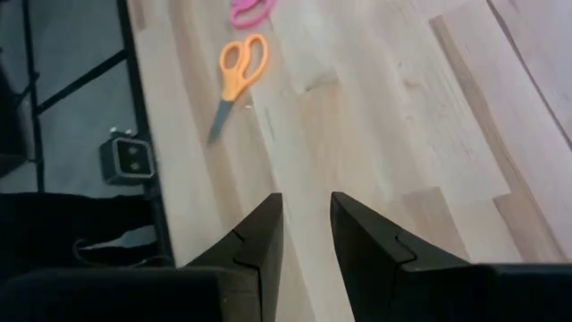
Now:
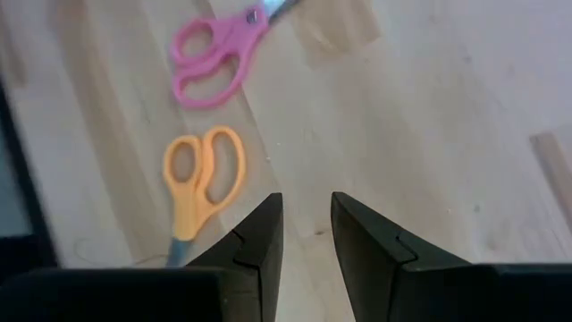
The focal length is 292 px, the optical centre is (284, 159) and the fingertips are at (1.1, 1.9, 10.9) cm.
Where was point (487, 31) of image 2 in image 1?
out of view
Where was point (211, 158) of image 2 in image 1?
[248, 53]
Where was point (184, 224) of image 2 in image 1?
[229, 90]
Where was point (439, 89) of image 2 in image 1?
out of view
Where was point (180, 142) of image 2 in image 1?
[231, 47]
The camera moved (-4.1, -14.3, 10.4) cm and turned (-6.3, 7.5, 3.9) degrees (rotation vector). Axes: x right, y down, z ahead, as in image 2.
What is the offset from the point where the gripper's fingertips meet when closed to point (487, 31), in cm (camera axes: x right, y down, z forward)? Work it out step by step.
Match in image 1: out of view, so can't triangulate
Depth by eye ≈ 15.1 cm
Right of the camera ≈ 10.7 cm
Down from the camera ≈ -6.7 cm
Offset = (right, down, depth) - fingertips = (10.7, -6.7, 15.1) - (1.1, 1.9, 10.9) = (9.6, -8.6, 4.2) cm
Between the fingers? no
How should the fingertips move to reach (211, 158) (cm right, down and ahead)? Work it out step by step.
Match in image 1: (248, 53)
Lens distortion: small
With the camera's turn undone = (248, 53) rotated by (6.3, -7.5, -3.9) degrees = (197, 16)
Parallax in y = 16 - 158 = -142 px
Pixels from centre = 16 - 159 = -143 px
Depth = (focal length · move down - pixels from centre · move ahead) / parallax = (292 · (-14.3) - (-143) · 10.4) / (-142) = (-4175.6 - (-1487.2)) / (-142) = -2688.4 / (-142) = 18.9 cm
Right of the camera = (x - centre x) · depth / focal length = (211 - 284) · 18.9 / 292 = -4.7 cm
Down from the camera = (y - centre y) · depth / focal length = (158 - 159) · 18.9 / 292 = -0.1 cm
Offset = (right, down, depth) - fingertips = (-4.7, -0.1, 18.9) - (1.1, 1.9, 10.9) = (-5.8, -2.0, 8.0) cm
Between the fingers? no
